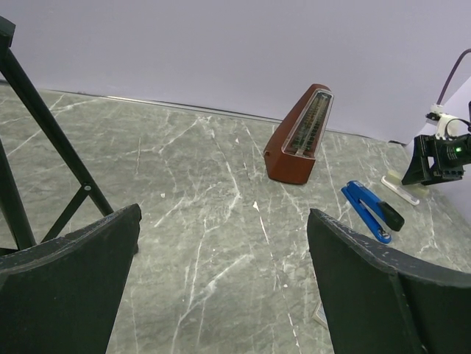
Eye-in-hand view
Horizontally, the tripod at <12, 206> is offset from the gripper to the left.
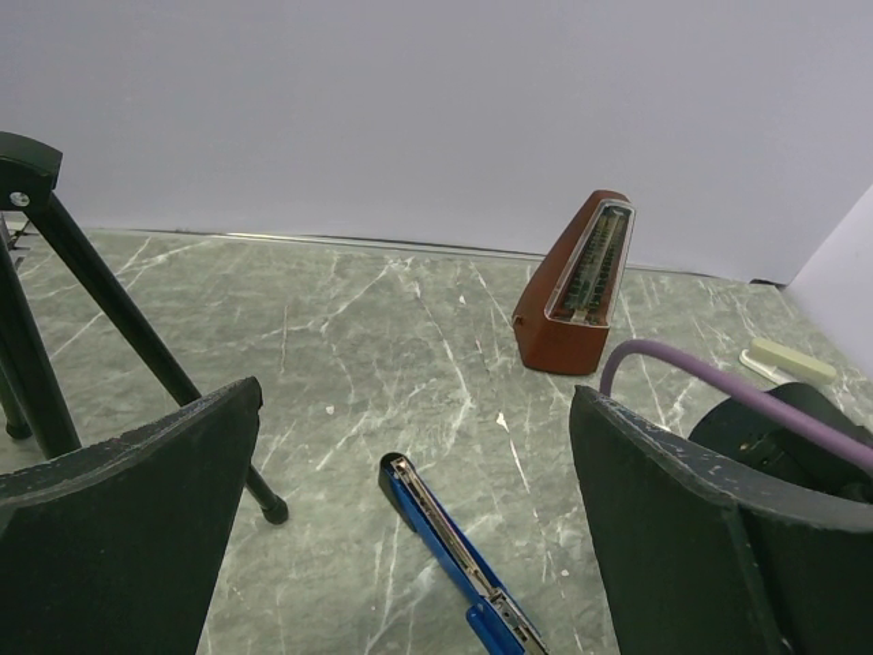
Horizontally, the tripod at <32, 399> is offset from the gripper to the left.
